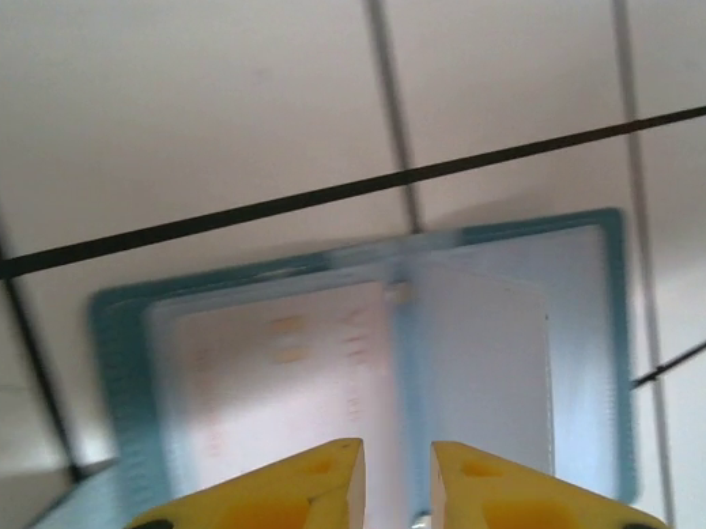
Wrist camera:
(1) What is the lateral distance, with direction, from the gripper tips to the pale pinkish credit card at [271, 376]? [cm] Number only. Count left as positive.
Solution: 3.2
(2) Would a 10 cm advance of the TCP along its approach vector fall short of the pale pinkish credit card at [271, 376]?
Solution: no
